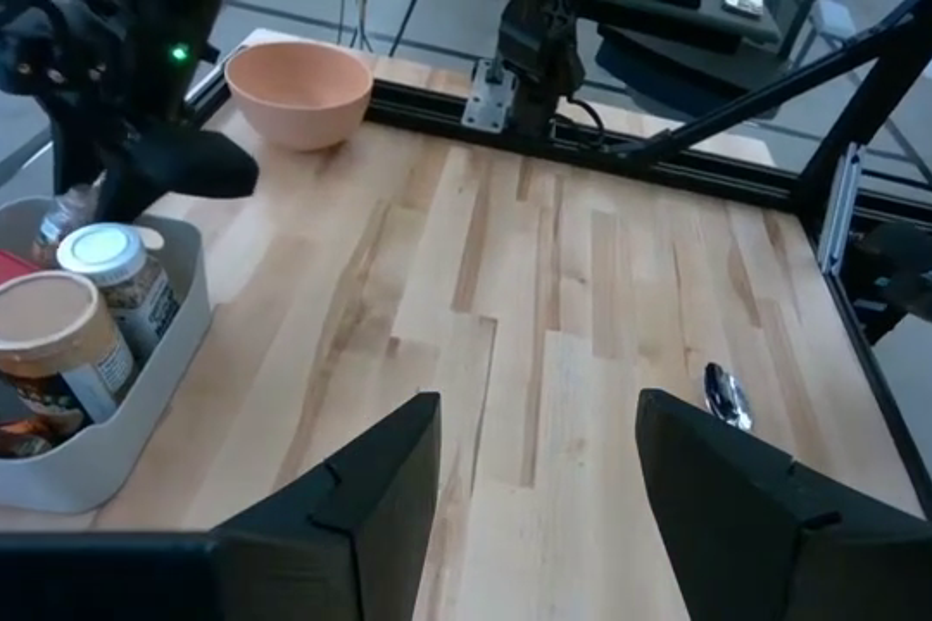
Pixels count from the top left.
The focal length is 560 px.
Suppose someone pokes the cork lid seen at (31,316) so it slides right in the picture; does it go away from the centre or toward the centre of the frame?
toward the centre
If this image were split down the middle into two tiles, which tile would hold the cork lid, left or right?
left
